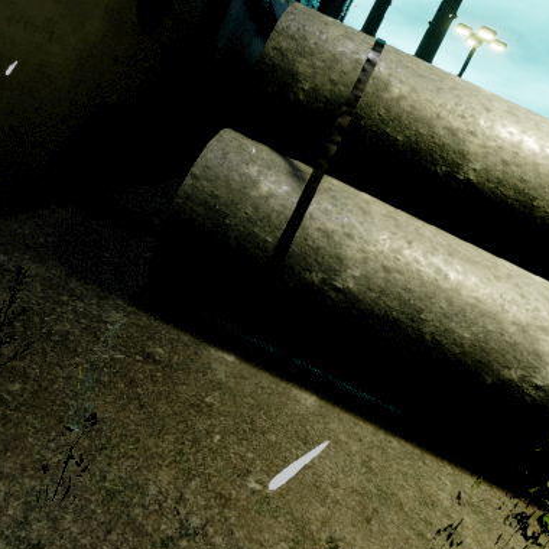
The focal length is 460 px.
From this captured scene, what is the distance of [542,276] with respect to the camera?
5.58 metres

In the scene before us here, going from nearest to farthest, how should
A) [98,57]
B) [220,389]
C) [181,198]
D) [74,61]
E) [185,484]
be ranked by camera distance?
[185,484] → [220,389] → [181,198] → [74,61] → [98,57]

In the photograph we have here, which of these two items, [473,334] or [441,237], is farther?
[441,237]

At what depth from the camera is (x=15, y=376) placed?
321 centimetres

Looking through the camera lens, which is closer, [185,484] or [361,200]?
[185,484]

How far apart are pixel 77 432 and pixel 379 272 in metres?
2.91

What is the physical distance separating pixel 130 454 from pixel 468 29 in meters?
23.7

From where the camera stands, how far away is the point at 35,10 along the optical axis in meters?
4.31

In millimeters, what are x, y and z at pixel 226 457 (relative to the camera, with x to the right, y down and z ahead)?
(-347, 1277, 3485)

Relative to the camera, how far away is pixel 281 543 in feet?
10.0

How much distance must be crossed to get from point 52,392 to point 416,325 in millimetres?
3176

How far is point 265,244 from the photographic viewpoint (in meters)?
4.49

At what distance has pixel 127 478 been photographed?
2.93 m

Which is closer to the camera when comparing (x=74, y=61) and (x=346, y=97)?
(x=346, y=97)

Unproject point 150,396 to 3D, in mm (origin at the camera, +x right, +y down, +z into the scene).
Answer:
(-949, 910, 3674)

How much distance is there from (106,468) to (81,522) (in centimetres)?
38

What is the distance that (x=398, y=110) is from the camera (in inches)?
196

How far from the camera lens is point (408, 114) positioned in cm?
497

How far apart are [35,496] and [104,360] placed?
1.33m

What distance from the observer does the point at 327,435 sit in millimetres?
4323

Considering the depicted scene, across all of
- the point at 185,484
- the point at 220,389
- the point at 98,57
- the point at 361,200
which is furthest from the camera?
the point at 98,57

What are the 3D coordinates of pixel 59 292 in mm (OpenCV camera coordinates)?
(-2014, 144, 4353)

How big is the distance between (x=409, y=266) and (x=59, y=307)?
3293mm
